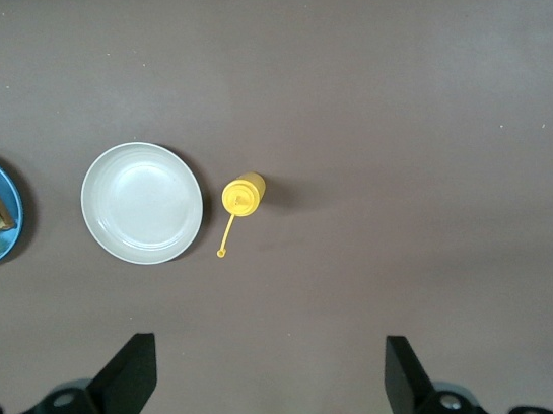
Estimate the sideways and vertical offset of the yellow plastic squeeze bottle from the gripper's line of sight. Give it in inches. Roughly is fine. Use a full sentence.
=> Lining up the fingers on the yellow plastic squeeze bottle means moving them 2 inches to the left and 1 inch up.
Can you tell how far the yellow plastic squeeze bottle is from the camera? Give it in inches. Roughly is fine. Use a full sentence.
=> The yellow plastic squeeze bottle has a depth from the camera of 19 inches.
